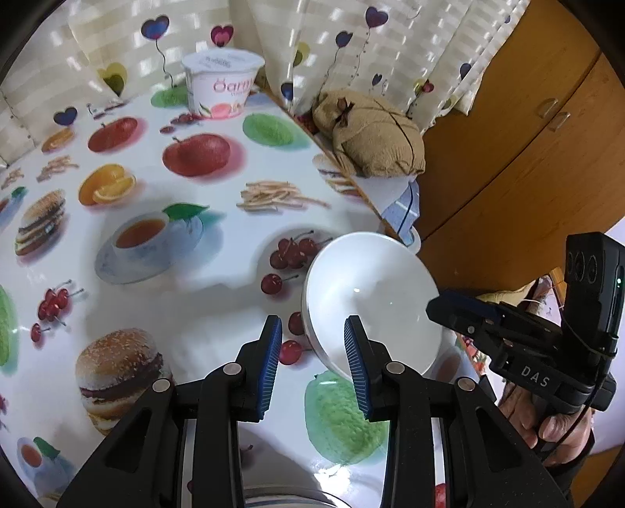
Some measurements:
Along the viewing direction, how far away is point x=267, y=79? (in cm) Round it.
34 cm

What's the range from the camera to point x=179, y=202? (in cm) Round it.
21 cm

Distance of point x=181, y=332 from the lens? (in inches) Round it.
6 in

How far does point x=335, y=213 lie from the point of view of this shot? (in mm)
254 mm

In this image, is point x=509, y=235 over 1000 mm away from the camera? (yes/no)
no

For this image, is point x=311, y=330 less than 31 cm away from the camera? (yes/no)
yes

